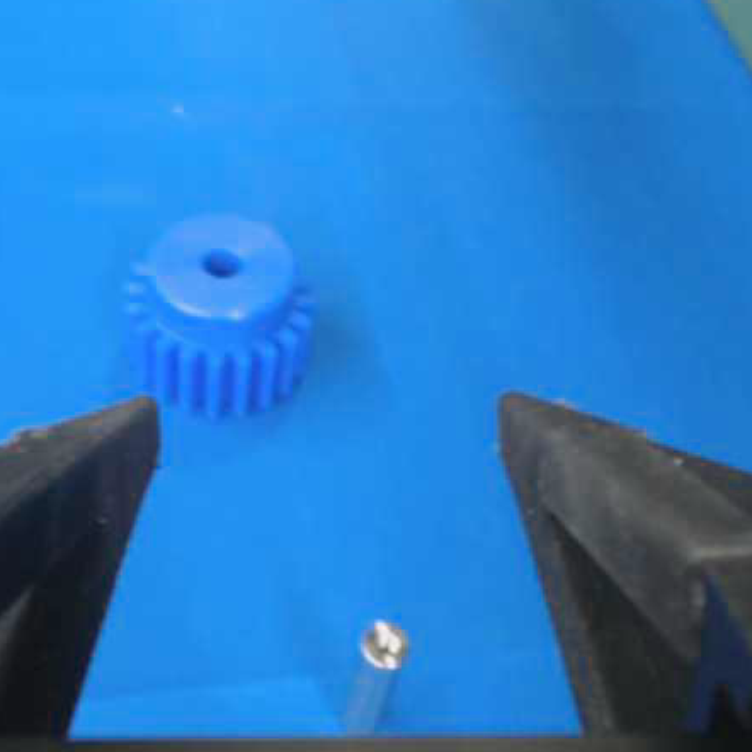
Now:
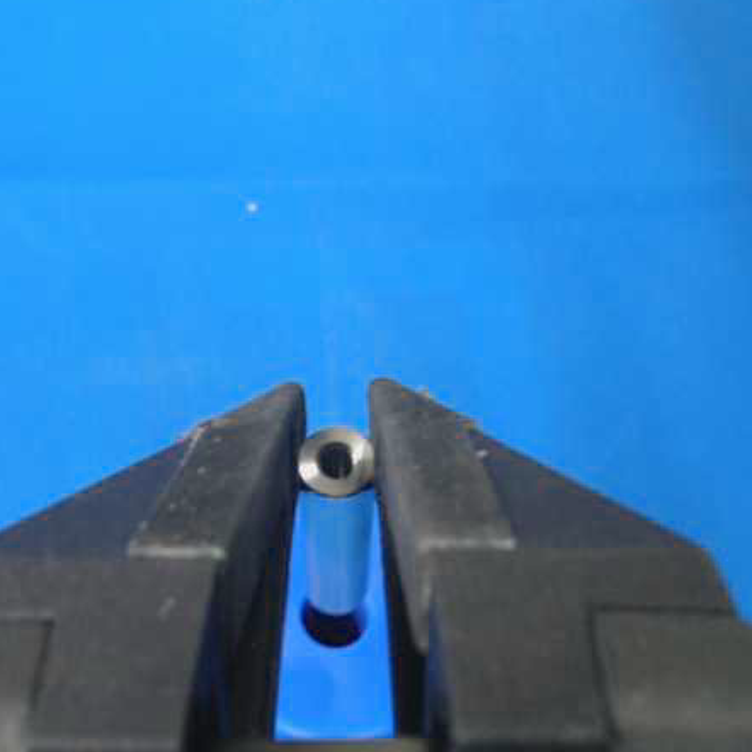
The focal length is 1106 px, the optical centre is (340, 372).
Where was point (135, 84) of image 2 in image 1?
[101, 43]
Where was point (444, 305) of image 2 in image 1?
[306, 165]
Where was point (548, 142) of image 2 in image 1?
[380, 82]
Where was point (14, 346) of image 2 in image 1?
[20, 178]
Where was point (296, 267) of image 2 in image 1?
[208, 143]
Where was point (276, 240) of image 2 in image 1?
[195, 129]
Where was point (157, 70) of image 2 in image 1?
[116, 36]
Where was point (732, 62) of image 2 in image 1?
[509, 42]
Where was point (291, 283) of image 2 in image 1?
[205, 151]
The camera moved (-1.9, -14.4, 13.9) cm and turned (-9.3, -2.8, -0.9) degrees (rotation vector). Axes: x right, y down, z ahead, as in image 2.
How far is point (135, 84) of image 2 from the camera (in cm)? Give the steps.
In image 1: (101, 43)
Lens distortion: small
Without the rotation = (101, 43) rotated by (9.3, 2.8, 0.9) degrees = (150, -164)
Shift in y = -164 - 84 = -248 px
Pixels from centre = -164 - 372 = -536 px
Depth = (focal length * move down - pixels from centre * move ahead) / shift = (1106 * (-14.4) - (-536) * 13.9) / (-248) = (-15926.4 - (-7450.4)) / (-248) = -8476 / (-248) = 34.2 cm
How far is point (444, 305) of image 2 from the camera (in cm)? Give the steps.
In image 1: (306, 165)
Lens distortion: small
Without the rotation = (306, 165) rotated by (9.3, 2.8, 0.9) degrees = (365, -28)
Shift in y = -28 - 305 = -333 px
Pixels from centre = -28 - 372 = -400 px
Depth = (focal length * move down - pixels from centre * move ahead) / shift = (1106 * (-14.4) - (-400) * 13.9) / (-333) = (-15926.4 - (-5560)) / (-333) = -10366.4 / (-333) = 31.1 cm
